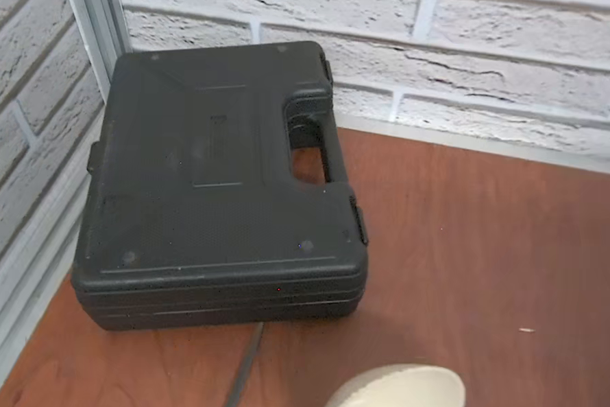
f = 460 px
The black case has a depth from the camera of 29.3 cm.
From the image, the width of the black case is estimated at 18.6 cm.
